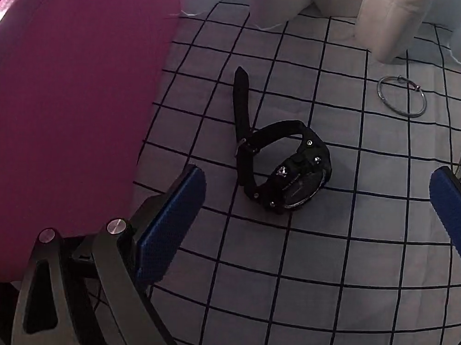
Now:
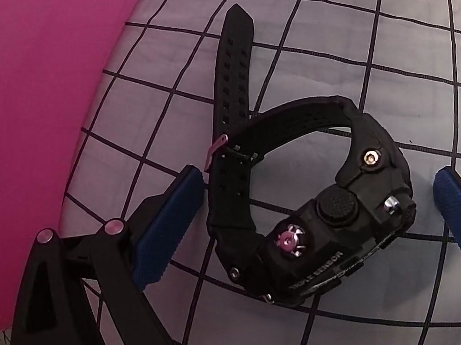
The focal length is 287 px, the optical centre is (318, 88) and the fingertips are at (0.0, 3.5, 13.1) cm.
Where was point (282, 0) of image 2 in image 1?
[263, 61]
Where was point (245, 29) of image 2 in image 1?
[245, 81]
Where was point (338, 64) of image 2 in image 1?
[296, 101]
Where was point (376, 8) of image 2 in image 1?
[319, 66]
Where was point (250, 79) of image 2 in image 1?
[248, 109]
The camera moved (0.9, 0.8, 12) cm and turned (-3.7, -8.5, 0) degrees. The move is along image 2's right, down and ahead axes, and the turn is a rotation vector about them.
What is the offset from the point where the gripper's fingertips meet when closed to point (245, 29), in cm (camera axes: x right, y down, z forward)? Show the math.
Match in image 1: (245, 81)
Lens distortion: small
Corrected for the turn = (245, 81) rotated by (3.7, 8.5, 0) degrees = (289, 63)
Parallax in x = 289 - 245 = 44 px
Pixels from centre = 289 - 318 = -29 px
Depth = (focal length * move right - pixels from centre * move ahead) / parallax = (287 * 0.9 - (-29) * 12) / 44 = (258.3 - (-348)) / 44 = 606.3 / 44 = 13.8 cm
Right of the camera = (x - centre x) * depth / focal length = (245 - 318) * 13.8 / 287 = -3.5 cm
Down from the camera = (y - centre y) * depth / focal length = (29 - 88) * 13.8 / 287 = -2.8 cm
Offset = (right, down, depth) - fingertips = (-3.5, -2.8, 13.8) - (0.0, 3.5, 13.1) = (-3.5, -6.3, 0.7) cm
Would closing now pinch that exact spot? no
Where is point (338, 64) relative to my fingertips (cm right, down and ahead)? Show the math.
Match in image 1: (296, 101)
Lens distortion: too large to triangulate
Estimated depth: about 14.1 cm
Right of the camera = (x - centre x) * depth / focal length = (338 - 318) * 14.1 / 287 = 1.0 cm
Down from the camera = (y - centre y) * depth / focal length = (64 - 88) * 14.1 / 287 = -1.2 cm
Offset = (right, down, depth) - fingertips = (1.0, -1.2, 14.1) - (0.0, 3.5, 13.1) = (1.0, -4.7, 1.0) cm
Would closing now pinch that exact spot? no
